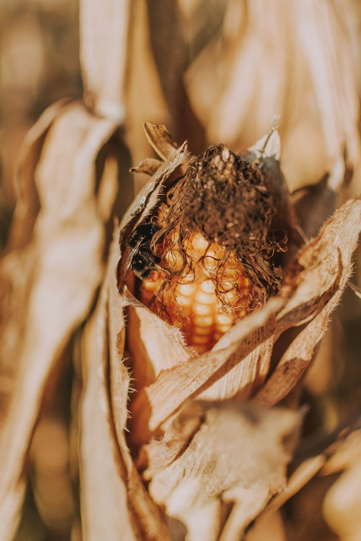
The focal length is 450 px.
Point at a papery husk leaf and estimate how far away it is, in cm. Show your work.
Position in the image: (205, 371)
Edge pixels: (131, 423), (282, 304)
Size in the image = √((282 - 131)² + (423 - 304)²) = 192 px
Real size ≈ 6.1 cm
Depth = focal length · real size / size in the image = 450 · 6.1 / 192 = 14.3 cm
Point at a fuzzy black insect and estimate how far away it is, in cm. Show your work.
Position in the image: (142, 251)
Edge pixels: (141, 279), (144, 222)
Size in the image = √((144 - 141)² + (279 - 222)²) = 57 px
Real size ≈ 1.9 cm
Depth = focal length · real size / size in the image = 450 · 1.9 / 57 = 15.0 cm
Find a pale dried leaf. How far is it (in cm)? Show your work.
Position in the image: (226, 457)
Edge pixels: (151, 494), (297, 423)
Size in the image = √((297 - 151)² + (494 - 423)²) = 162 px
Real size ≈ 4.7 cm
Depth = focal length · real size / size in the image = 450 · 4.7 / 162 = 13.1 cm
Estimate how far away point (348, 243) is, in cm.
14.9
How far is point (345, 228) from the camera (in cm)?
15.0
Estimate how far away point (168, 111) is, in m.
0.213
